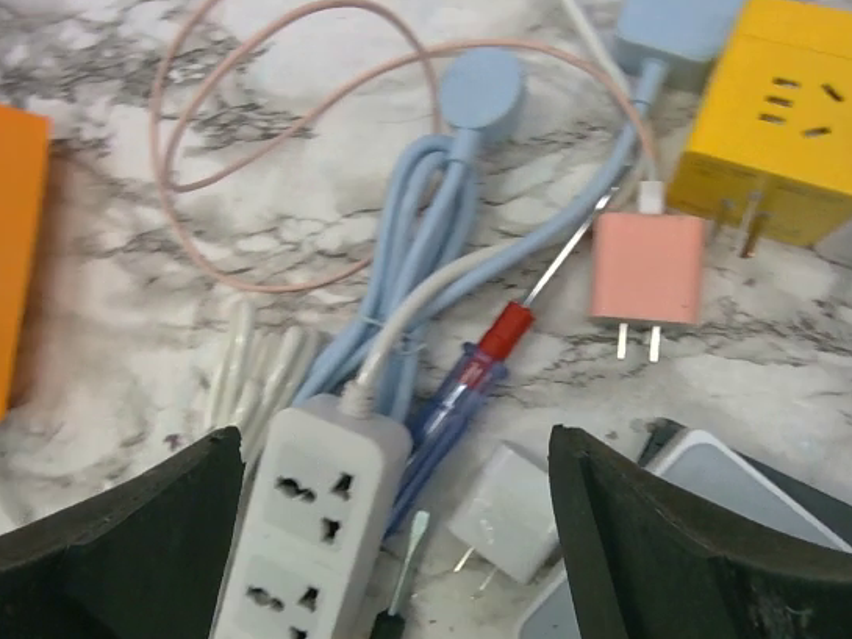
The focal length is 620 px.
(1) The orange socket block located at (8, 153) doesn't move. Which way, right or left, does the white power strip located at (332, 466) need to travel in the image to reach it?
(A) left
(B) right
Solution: (A) left
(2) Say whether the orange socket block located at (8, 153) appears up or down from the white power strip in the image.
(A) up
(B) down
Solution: (A) up
